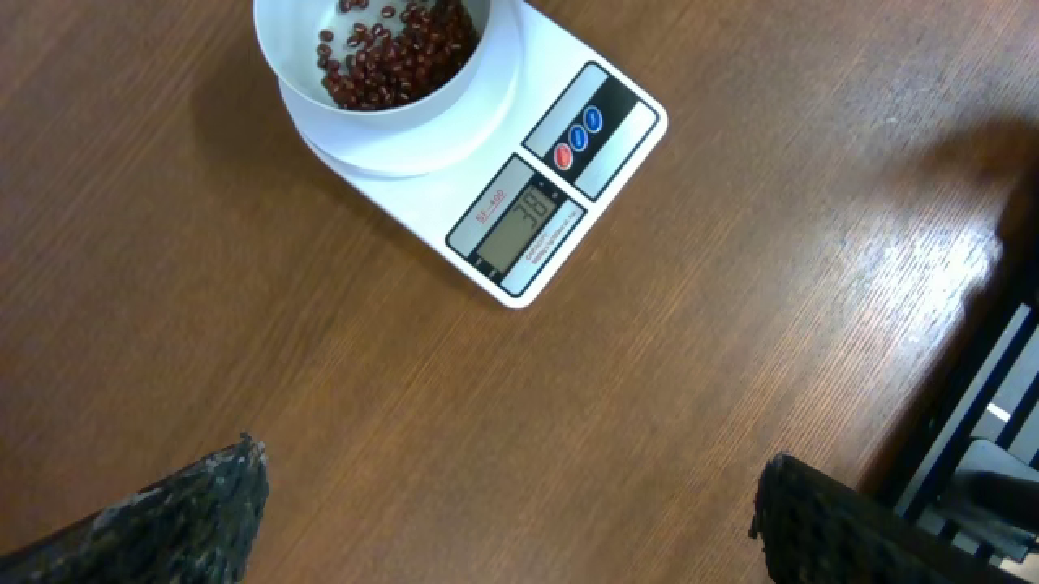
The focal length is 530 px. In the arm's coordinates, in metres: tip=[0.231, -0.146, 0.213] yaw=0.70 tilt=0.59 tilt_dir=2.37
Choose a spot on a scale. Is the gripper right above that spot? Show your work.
Scale: at (499, 177)
Where the gripper would land: (543, 397)
Offset right in the picture: about -0.025 m
Offset up in the picture: about 0.128 m
Picture right, in the arm's axes = (cos(yaw), sin(yaw)) = (cos(0.70), sin(0.70)) = (0.765, 0.644)
Picture up, in the arm's axes = (-sin(yaw), cos(yaw)) = (-0.644, 0.765)
Move = offset right * picture right + offset up * picture up = -0.025 * (0.765, 0.644) + 0.128 * (-0.644, 0.765) = (-0.102, 0.082) m
Target = tip + move = (0.231, -0.146) + (-0.102, 0.082) = (0.129, -0.064) m
Distance to move = sqrt((-0.102)^2 + 0.082^2) = 0.131 m
Lined up (within 0.02 m)? 0.131 >= 0.02, so no
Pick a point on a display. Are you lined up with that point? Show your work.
Display: at (521, 224)
Where the gripper would land: (543, 397)
Offset right in the picture: about -0.012 m
Offset up in the picture: about 0.102 m
Picture right, in the arm's axes = (cos(yaw), sin(yaw)) = (cos(0.70), sin(0.70)) = (0.765, 0.644)
Picture up, in the arm's axes = (-sin(yaw), cos(yaw)) = (-0.644, 0.765)
Move = offset right * picture right + offset up * picture up = -0.012 * (0.765, 0.644) + 0.102 * (-0.644, 0.765) = (-0.075, 0.070) m
Target = tip + move = (0.231, -0.146) + (-0.075, 0.070) = (0.156, -0.076) m
Distance to move = sqrt((-0.075)^2 + 0.070^2) = 0.103 m
Lined up (within 0.02 m)? 0.103 >= 0.02, so no
